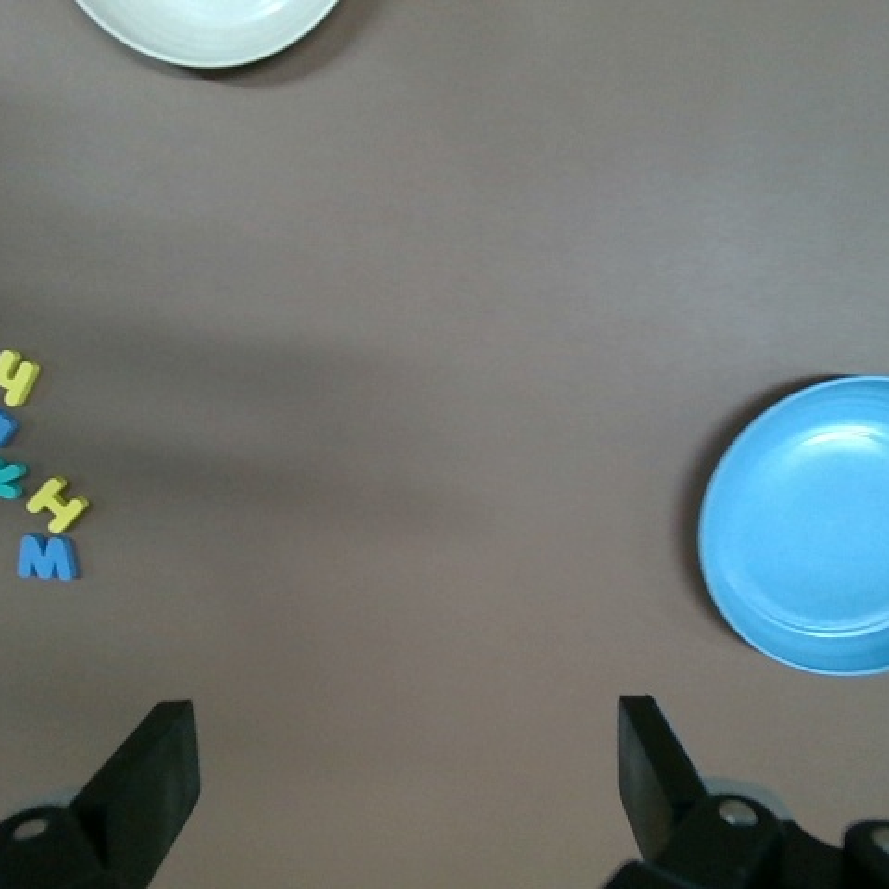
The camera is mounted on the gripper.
Looking at this image, is the blue plate at [862, 519] placed to the right or the left of the cream plate at [182, 32]?

right

Would the gripper be moving away from the blue letter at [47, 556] if it traveled left? Reply YES or NO.

NO

Is 0.2 meters forward too far, in the sense that the gripper's fingertips would go past the blue letter? Reply YES or NO.

NO

Hey, in this wrist-cam shot, is the cream plate at [182, 32] down or up from the blue letter?

up

Going by the picture alone, is the blue plate at [862, 519] up or down from the cream plate at [182, 32]? One word.

down

